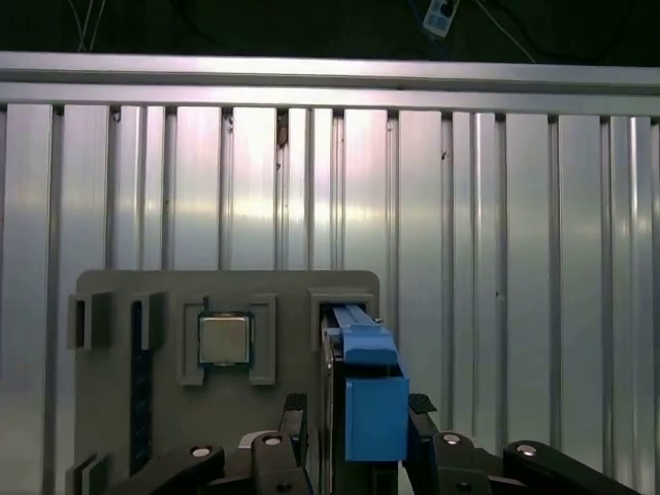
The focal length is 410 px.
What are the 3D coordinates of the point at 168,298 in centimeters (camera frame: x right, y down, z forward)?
(-10.8, 3.0, 27.7)

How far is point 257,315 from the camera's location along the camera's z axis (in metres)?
0.272

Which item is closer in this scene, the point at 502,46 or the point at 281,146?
the point at 281,146

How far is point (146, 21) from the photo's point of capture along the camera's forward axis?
1131 mm

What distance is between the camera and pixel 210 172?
291mm

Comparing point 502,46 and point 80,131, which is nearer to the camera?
point 80,131

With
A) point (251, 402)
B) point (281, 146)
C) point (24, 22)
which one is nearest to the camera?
point (251, 402)

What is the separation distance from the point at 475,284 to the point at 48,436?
319 millimetres

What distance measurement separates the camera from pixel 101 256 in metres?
0.286

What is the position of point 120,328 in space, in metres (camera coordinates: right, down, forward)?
(-0.142, 0.051, 0.276)

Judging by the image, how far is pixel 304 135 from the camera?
294 millimetres

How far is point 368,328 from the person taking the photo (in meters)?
0.145

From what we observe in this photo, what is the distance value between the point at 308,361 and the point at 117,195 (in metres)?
0.180

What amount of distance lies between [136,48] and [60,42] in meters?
0.216

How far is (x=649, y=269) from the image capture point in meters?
0.300

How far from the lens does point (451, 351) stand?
29.4 centimetres

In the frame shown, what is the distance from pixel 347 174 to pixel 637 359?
0.253 m

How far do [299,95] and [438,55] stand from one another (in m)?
1.017

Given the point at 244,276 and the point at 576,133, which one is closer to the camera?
the point at 244,276

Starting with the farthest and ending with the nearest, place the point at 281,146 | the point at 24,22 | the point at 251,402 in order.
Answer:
1. the point at 24,22
2. the point at 281,146
3. the point at 251,402

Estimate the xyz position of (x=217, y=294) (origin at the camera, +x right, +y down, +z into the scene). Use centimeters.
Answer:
(-7.6, 2.8, 27.7)

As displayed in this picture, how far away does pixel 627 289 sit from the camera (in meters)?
0.298

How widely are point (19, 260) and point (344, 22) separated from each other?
110.8 centimetres
